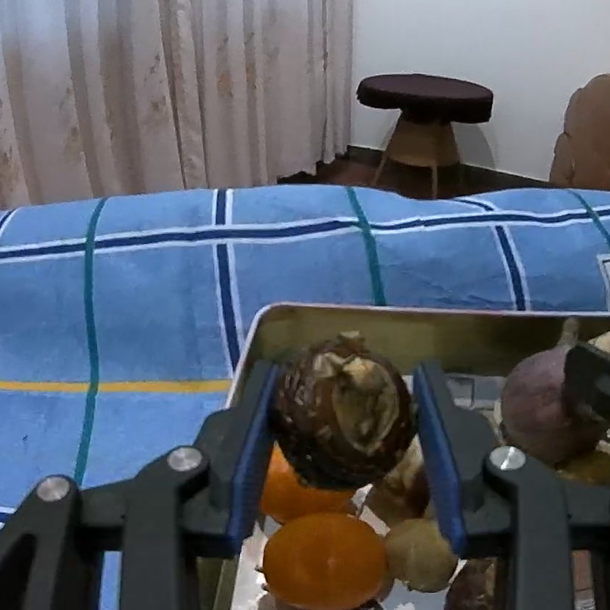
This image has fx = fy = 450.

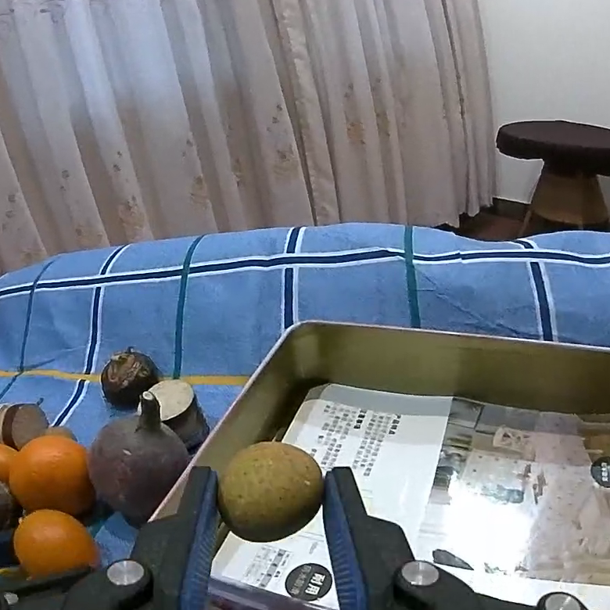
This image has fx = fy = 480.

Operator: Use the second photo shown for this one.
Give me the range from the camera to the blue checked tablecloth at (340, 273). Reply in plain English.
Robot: The photo places the blue checked tablecloth at (340, 273) at a depth of 29.0 cm.
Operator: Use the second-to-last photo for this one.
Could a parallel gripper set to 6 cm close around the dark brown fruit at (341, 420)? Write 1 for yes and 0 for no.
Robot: 1
